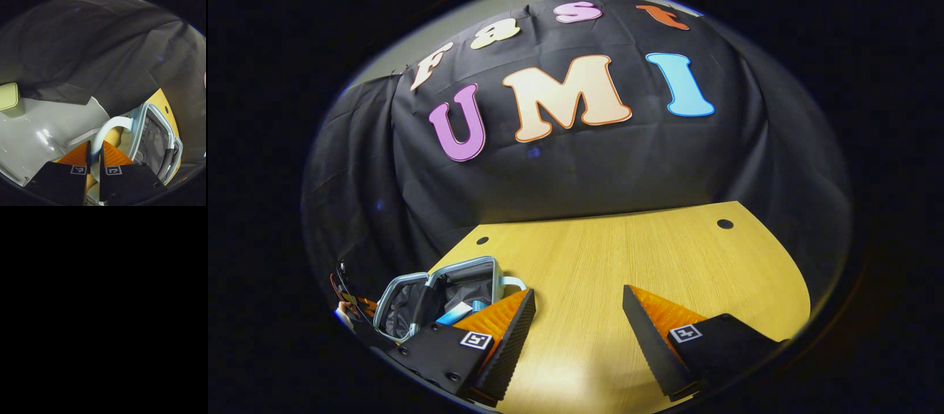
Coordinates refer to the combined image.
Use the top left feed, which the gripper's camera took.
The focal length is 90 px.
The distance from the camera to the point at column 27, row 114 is 633 mm.
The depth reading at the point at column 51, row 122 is 745 mm.
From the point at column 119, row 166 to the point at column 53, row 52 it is 527 mm.
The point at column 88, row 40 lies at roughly 360 mm from the camera.
